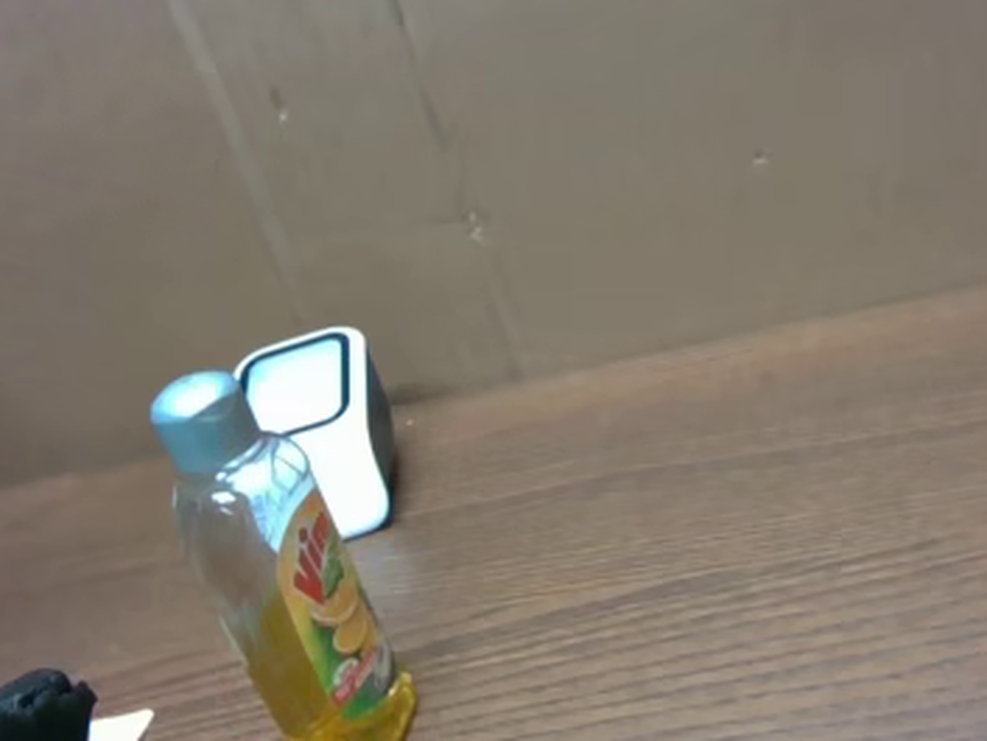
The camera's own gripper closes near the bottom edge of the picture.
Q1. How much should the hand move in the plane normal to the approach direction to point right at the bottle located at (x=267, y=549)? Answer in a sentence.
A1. In the gripper's own frame, pointing the fingers straight at the bottle located at (x=267, y=549) calls for a shift of 105mm to the left and 110mm down.

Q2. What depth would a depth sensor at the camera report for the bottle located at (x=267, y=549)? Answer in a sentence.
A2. The camera is 315mm from the bottle located at (x=267, y=549).

